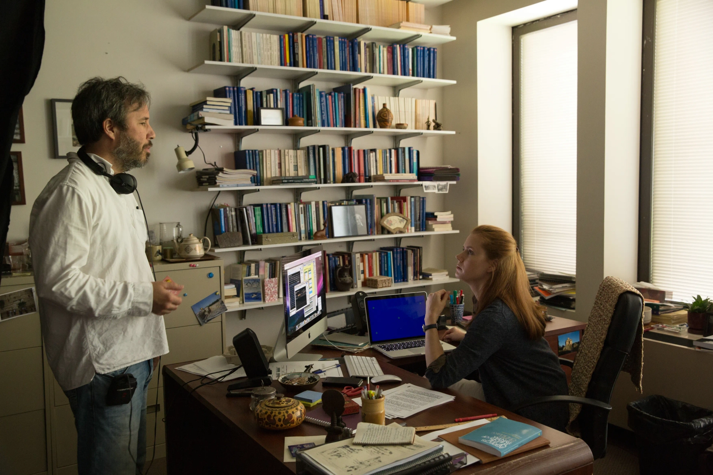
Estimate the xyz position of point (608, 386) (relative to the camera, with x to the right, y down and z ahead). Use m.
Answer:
(1.00, 0.59, 2.18)

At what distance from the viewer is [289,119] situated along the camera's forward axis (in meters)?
3.74

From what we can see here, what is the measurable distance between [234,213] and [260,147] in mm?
543

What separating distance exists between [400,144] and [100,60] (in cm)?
231

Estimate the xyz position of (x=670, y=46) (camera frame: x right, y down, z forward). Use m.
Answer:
(2.03, -1.24, 3.56)

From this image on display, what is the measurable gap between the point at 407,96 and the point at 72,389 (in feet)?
11.6

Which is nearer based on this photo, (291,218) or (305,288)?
(305,288)

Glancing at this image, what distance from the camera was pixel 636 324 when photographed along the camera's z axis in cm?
218

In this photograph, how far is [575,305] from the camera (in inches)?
150

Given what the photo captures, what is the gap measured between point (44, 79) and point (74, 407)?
2233 millimetres

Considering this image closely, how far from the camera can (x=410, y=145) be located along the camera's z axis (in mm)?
4613

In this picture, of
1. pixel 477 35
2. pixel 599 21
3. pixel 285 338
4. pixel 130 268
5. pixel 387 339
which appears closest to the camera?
pixel 130 268

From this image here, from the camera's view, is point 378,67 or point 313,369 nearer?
point 313,369

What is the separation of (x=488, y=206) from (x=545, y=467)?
10.6 feet

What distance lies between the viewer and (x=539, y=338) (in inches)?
84.5

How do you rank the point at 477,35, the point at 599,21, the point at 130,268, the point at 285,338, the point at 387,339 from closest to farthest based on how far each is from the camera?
the point at 130,268 → the point at 285,338 → the point at 387,339 → the point at 599,21 → the point at 477,35

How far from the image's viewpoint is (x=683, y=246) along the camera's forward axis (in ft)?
11.7

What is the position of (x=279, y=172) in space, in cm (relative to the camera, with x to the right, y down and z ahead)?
(-53, -45, 380)

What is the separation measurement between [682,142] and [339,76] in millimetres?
2331

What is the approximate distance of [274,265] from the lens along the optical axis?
12.4 feet

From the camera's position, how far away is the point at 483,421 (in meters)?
1.71

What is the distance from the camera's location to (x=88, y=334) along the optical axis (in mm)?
1705

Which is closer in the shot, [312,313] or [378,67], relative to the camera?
[312,313]
